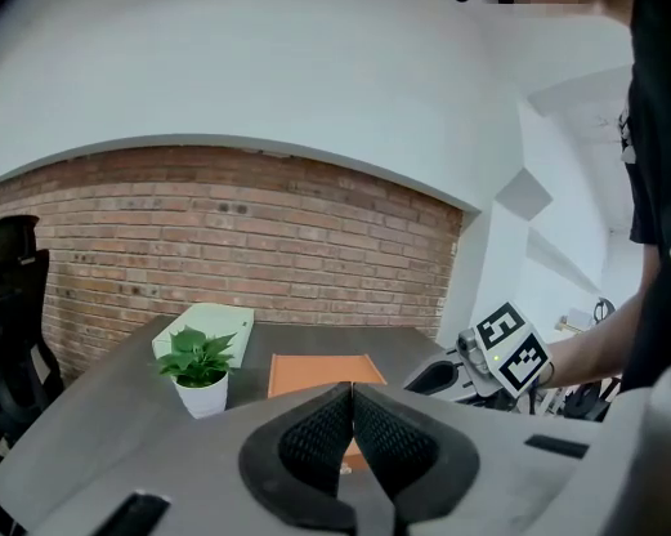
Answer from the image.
Query: Pick the farther one: point (403, 414) or the box located at (321, 375).
Result: the box located at (321, 375)
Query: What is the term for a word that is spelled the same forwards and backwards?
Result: Such a word is called a palindrome.
Query: In terms of depth, which comes first from the camera: point (511, 281) or point (511, 173)?
Result: point (511, 173)
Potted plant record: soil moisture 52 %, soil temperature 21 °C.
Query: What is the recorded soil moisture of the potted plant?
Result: 52 %
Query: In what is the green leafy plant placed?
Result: In a white pot
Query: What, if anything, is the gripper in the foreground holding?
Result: The gripper does not appear to be holding anything, as its fingers are closed together.
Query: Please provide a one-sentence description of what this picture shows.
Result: A gripper faces a dark table holding a potted plant, a pale green object and an orange object, with a brick wall behind and a person at the right operating another device bearing black-and-white markers.
